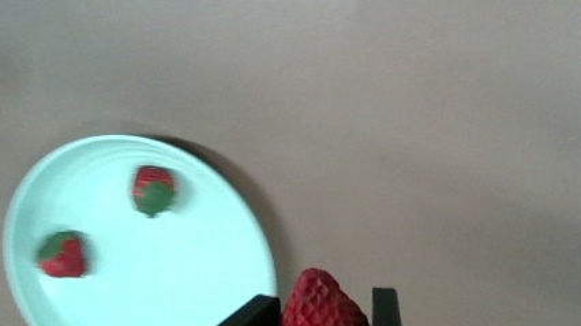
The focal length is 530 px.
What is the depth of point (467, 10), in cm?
31.9
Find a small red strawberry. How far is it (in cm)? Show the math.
Position in the image: (153, 191)
Edge pixels: (154, 167), (154, 216)
Apparent size = 216 − 167 = 49 px
Real size ≈ 3.3 cm
Distance = focal length × real size ÷ apparent size = 530 × 3.3 ÷ 49 = 35.7 cm
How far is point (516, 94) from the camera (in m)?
0.325
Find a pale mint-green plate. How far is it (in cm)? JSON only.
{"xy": [168, 274], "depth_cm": 38.5}
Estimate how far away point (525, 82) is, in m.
0.323
